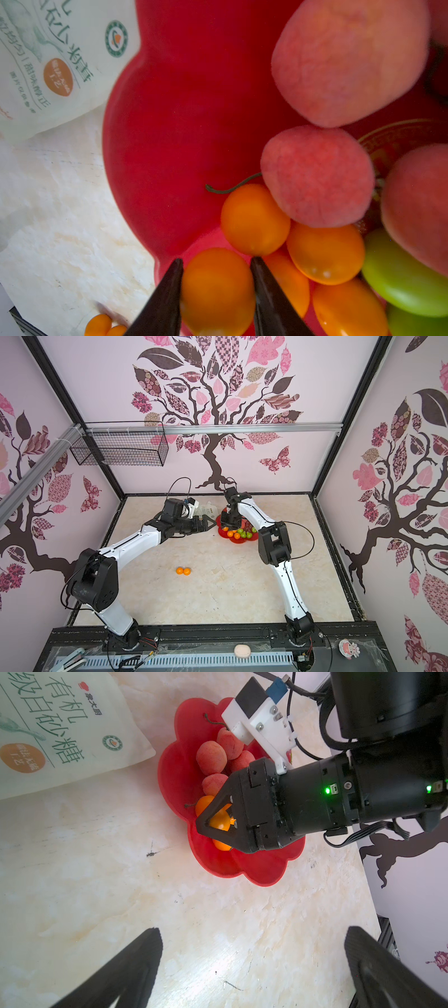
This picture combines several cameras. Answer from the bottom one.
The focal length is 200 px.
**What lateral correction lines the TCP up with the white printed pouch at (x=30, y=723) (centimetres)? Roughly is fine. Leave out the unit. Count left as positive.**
19

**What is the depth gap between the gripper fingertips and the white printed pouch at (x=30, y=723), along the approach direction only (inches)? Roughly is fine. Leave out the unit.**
5

